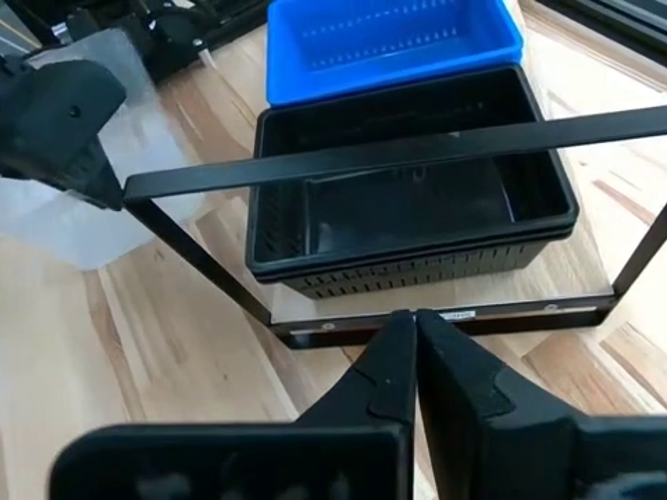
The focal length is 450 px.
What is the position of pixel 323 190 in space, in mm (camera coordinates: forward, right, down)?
(308, -6, -40)

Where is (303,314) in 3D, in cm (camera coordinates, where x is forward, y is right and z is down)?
(27.1, -1.7, 3.8)

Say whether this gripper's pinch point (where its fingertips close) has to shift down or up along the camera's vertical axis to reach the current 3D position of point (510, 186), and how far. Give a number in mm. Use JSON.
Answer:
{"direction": "up", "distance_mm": 57}

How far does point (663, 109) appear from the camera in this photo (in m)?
0.12

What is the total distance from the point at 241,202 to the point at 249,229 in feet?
0.57

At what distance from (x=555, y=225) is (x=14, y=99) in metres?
0.26

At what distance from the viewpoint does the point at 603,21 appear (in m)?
0.41

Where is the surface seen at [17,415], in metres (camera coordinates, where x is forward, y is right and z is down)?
(0.338, -0.222, 0.117)

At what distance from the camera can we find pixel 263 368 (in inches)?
12.21

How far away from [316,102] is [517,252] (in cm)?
14.6

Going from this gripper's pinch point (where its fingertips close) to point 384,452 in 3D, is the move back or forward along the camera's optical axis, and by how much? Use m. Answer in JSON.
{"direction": "back", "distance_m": 0.073}

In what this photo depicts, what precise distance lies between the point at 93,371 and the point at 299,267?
0.22m

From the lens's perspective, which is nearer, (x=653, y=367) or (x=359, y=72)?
(x=653, y=367)

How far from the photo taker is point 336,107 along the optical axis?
271 millimetres

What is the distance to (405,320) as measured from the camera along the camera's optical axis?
0.10m

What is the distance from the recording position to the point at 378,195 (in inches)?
11.86

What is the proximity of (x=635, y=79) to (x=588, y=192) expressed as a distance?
0.13 meters

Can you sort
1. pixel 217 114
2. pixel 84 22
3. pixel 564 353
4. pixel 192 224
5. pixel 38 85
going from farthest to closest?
pixel 84 22 → pixel 217 114 → pixel 192 224 → pixel 564 353 → pixel 38 85

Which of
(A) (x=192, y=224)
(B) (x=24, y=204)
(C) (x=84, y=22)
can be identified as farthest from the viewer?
(C) (x=84, y=22)

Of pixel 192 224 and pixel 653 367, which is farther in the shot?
pixel 192 224

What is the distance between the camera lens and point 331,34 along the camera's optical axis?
35.5 cm

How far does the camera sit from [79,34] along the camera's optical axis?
1.792ft

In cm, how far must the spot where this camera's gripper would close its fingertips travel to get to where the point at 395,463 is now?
7.5

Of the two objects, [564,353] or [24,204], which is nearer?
[564,353]

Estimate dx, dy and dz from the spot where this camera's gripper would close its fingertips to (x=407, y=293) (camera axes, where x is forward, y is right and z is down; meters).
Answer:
(0.151, 0.023, 0.007)

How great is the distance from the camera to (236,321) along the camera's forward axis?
1.098 ft

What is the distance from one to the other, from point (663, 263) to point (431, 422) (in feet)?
0.92
